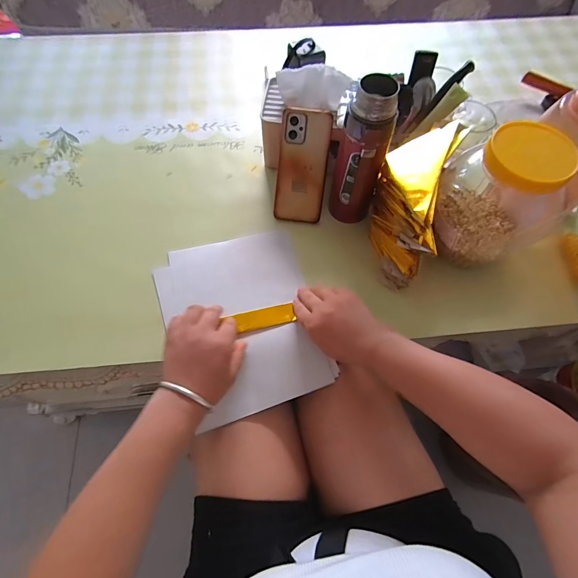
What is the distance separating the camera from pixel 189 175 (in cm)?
63.3

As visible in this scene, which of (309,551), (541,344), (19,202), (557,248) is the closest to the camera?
(309,551)

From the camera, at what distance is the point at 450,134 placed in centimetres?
49.0

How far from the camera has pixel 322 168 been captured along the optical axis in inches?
21.89

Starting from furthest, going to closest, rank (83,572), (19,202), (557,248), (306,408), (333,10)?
(333,10), (19,202), (557,248), (306,408), (83,572)

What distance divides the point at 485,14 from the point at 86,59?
4.127 ft

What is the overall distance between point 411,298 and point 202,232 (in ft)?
1.136

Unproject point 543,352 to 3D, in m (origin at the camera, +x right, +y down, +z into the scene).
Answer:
(0.664, 0.166, 0.938)

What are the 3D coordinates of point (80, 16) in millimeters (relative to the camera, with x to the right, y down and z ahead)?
(-644, -843, 1109)

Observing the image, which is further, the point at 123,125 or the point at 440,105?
the point at 123,125

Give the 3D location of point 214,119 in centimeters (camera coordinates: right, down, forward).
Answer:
(-14.4, -33.0, 69.8)

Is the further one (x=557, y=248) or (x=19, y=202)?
(x=19, y=202)

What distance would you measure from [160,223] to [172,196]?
0.184 feet

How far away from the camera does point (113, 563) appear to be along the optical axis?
1.009 ft

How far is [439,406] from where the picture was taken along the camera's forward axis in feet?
1.237

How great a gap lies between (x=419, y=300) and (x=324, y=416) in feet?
0.716

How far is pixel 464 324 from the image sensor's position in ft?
1.741

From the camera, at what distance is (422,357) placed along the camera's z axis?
393mm

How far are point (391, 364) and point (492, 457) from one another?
4.97 inches

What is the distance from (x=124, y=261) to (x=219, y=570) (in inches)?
17.46

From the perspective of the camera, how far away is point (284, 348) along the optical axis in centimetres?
48.9

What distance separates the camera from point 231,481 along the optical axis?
0.451 metres
